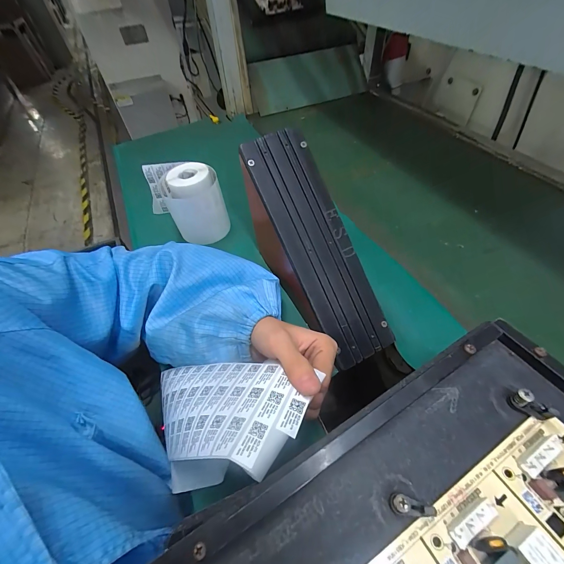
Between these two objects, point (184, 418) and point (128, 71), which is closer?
point (184, 418)

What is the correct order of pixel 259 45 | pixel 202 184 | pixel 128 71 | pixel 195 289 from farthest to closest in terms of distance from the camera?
pixel 128 71, pixel 259 45, pixel 202 184, pixel 195 289

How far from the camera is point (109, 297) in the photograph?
12.95 inches

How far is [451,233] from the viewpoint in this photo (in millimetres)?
442

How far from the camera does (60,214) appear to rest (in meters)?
1.550

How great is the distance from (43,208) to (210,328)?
187.0 cm

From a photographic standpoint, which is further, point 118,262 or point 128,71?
point 128,71

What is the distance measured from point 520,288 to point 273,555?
42.7 centimetres

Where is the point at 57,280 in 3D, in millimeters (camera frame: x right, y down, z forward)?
(-227, -1, 277)

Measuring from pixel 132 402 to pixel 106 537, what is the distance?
4.79 inches

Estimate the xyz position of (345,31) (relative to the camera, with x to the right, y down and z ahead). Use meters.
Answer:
(0.157, -0.621, 0.679)

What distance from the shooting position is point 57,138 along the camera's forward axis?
6.663ft

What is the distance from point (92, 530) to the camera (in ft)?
0.594

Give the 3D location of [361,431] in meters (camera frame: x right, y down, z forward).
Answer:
(0.049, 0.091, 0.167)

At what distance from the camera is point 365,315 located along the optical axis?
1.056 ft

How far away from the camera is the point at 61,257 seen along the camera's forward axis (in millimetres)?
301

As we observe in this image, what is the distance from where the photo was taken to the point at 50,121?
6.768 feet

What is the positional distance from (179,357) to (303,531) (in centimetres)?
19.7

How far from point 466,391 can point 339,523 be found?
114mm

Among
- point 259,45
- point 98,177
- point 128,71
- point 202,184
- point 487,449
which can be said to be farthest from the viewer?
point 98,177

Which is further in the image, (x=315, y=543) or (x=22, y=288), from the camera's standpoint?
(x=22, y=288)

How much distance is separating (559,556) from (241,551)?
149mm

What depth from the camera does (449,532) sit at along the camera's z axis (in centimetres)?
14.2
